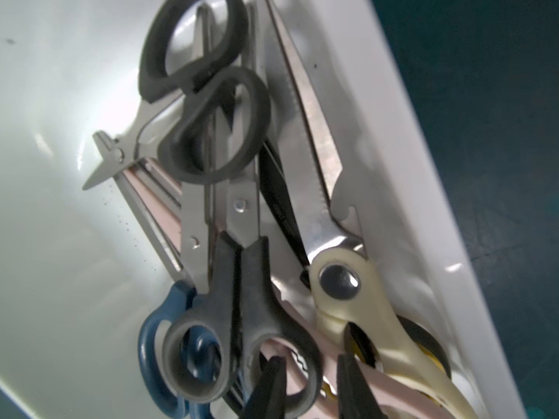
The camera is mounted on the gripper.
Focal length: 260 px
> sideways move needed to align with the box at (6, 201)?
124mm to the left.
> Tell me how much farther the gripper must advance to line up with the box at (6, 201).
38mm.
